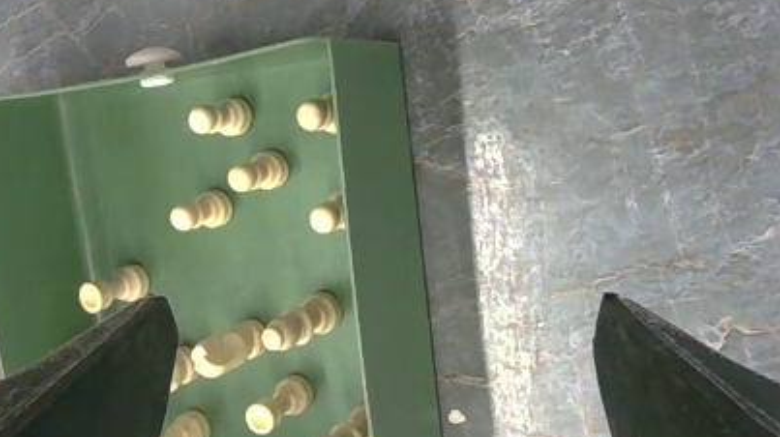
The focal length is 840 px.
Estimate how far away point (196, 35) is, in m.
0.360
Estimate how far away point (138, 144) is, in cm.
38.2
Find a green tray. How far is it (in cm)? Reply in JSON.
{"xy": [86, 159], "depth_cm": 39.7}
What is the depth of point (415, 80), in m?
0.321
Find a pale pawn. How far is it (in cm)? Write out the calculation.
Location: (291, 397)
Edge pixels: (248, 423), (311, 384)
Span in the image = √((311 - 248)² + (423 - 384)²) = 74 px
Actual span ≈ 3.2 cm
Depth = focal length · actual span / span in the image = 840 · 3.2 / 74 = 36.3 cm
